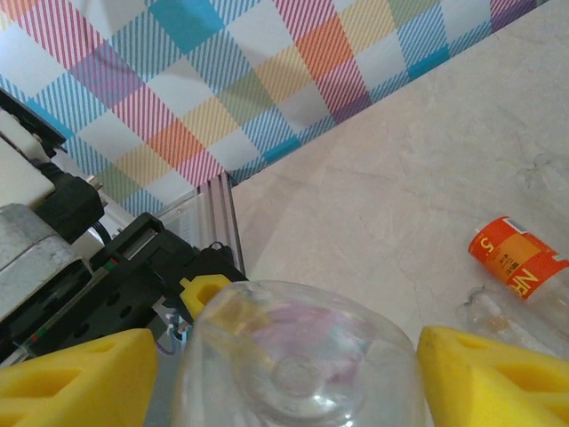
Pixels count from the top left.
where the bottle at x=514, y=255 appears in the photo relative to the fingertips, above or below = above
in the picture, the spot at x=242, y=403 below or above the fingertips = below
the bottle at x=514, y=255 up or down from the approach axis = down
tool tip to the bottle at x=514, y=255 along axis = 9.0 inches
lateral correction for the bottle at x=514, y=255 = right
